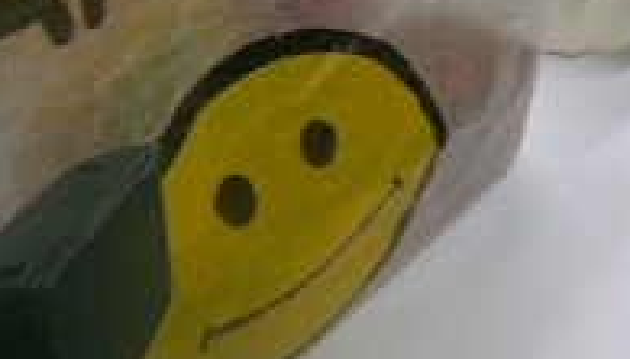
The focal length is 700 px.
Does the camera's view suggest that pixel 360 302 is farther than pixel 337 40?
Yes

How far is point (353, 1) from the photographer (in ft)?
0.554

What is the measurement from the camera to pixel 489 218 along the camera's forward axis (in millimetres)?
256

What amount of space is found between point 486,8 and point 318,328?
0.358 feet

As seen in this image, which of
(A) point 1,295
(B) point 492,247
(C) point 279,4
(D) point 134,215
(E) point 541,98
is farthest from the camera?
(E) point 541,98

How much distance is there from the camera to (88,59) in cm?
12.0

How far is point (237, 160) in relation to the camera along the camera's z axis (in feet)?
0.506

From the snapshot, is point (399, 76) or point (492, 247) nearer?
point (399, 76)

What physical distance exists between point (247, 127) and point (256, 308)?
4.7 cm

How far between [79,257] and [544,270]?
18.9cm

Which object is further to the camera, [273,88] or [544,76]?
[544,76]

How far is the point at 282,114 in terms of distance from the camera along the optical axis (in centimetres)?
16.2

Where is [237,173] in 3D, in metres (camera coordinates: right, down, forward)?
(-0.017, -0.001, 0.155)

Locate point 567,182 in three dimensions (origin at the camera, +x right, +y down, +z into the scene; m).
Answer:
(0.101, 0.001, 0.275)

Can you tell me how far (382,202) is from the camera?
0.200 m

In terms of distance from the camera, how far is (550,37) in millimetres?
352

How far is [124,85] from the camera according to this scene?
5.01 inches

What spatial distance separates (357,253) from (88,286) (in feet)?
0.412

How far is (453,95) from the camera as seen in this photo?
215mm

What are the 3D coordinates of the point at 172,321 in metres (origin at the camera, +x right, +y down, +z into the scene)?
(-0.030, 0.030, 0.151)

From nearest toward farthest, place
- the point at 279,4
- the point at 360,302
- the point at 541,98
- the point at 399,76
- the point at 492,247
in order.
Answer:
the point at 279,4, the point at 399,76, the point at 360,302, the point at 492,247, the point at 541,98

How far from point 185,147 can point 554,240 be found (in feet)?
0.513

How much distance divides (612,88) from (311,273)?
0.723ft
